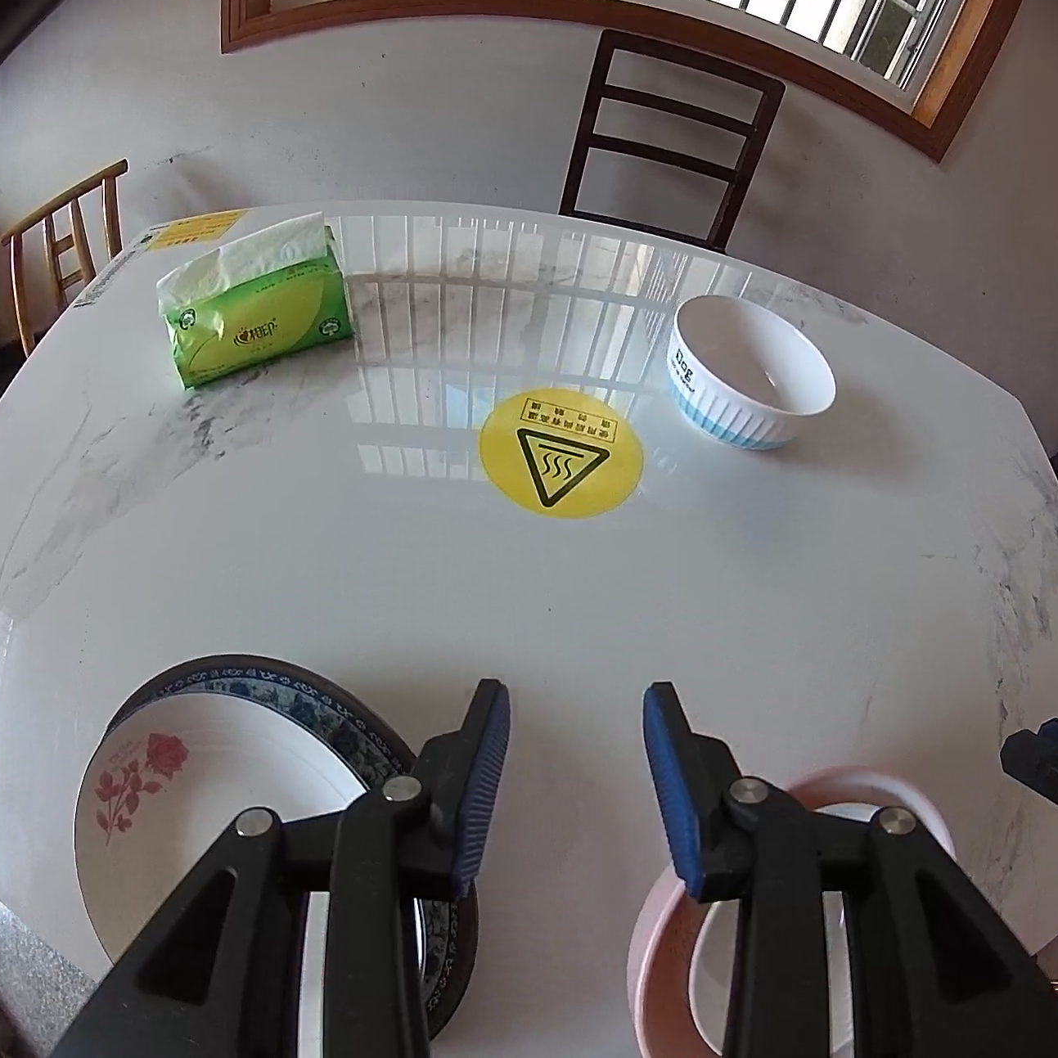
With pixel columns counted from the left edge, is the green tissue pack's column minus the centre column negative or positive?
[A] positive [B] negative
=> B
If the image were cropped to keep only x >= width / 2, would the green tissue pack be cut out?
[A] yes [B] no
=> A
